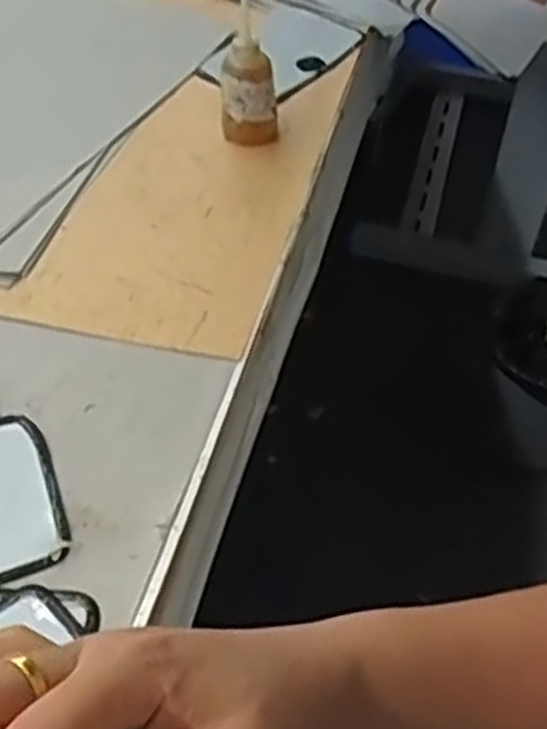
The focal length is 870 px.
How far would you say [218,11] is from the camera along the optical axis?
122.4cm

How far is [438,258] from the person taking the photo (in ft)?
6.136

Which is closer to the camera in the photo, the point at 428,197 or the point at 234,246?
the point at 234,246

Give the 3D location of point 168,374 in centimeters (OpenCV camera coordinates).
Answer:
(-9.4, 1.0, 78.7)

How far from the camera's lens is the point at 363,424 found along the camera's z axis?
1695 millimetres

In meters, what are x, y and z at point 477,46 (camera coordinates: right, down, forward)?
(0.289, -0.448, 1.252)

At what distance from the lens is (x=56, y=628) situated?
2.012ft

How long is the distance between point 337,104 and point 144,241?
322mm

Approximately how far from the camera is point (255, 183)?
97.2 centimetres

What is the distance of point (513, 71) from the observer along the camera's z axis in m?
1.269

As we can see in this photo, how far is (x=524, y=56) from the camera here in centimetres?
125.7

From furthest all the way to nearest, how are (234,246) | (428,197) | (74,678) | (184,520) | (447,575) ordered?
(428,197), (447,575), (234,246), (184,520), (74,678)

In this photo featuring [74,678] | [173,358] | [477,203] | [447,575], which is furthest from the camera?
[477,203]

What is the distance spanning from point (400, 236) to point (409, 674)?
1.656 m

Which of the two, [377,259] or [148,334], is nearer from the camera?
[148,334]

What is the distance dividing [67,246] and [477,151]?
3.329 ft

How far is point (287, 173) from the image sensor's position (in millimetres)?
976

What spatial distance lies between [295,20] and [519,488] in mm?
937

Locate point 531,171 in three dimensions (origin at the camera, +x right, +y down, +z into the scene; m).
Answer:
(0.484, -0.361, 1.646)

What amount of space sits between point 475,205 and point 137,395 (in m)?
1.155

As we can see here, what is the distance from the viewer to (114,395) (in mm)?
774

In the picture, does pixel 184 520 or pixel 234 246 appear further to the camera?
pixel 234 246

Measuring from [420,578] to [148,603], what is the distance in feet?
3.346
